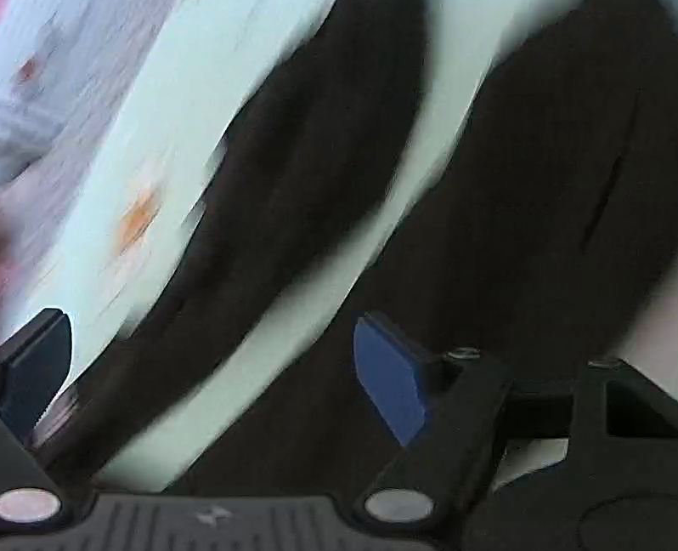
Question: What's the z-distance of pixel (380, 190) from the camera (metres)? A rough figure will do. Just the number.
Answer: 0.30

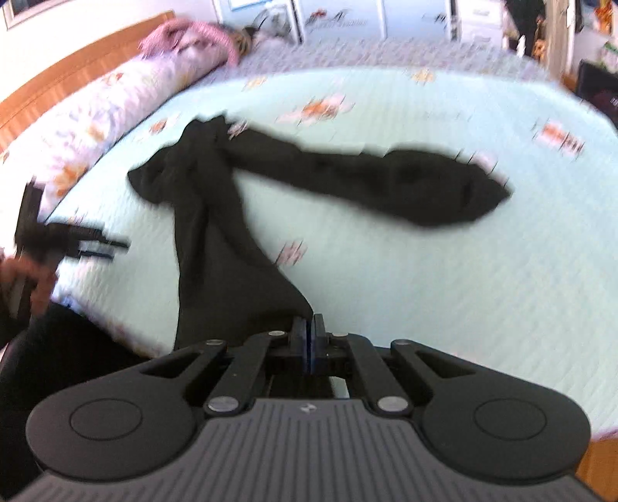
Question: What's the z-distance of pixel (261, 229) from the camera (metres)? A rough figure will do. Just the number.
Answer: 0.37

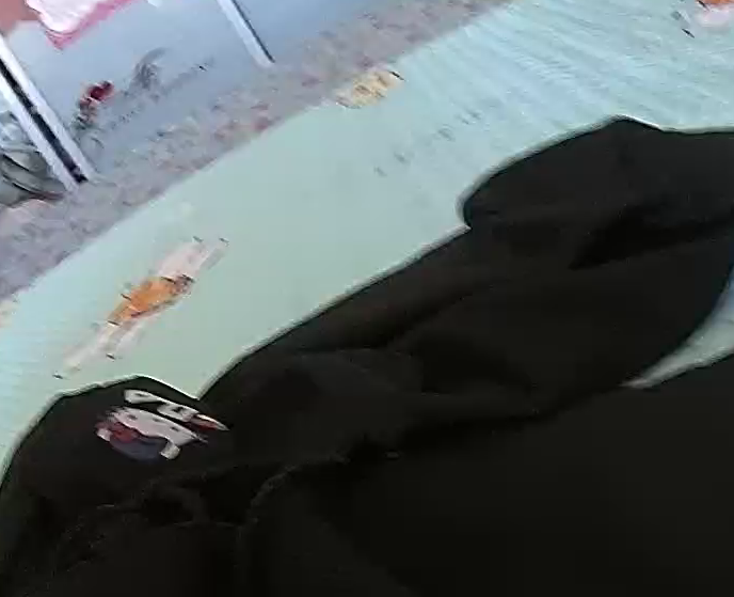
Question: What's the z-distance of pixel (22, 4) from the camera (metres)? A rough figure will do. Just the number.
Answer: 2.26

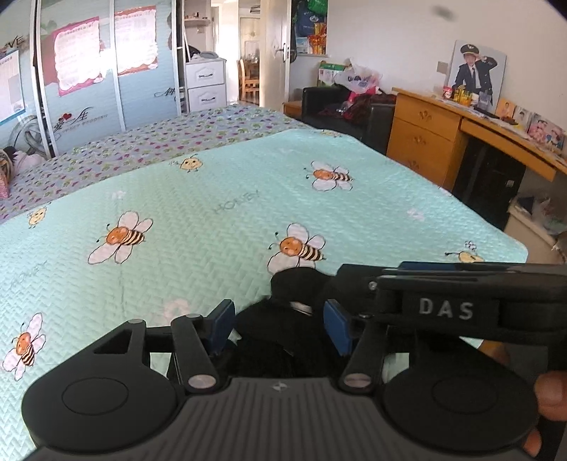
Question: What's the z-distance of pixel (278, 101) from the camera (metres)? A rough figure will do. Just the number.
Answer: 2.60

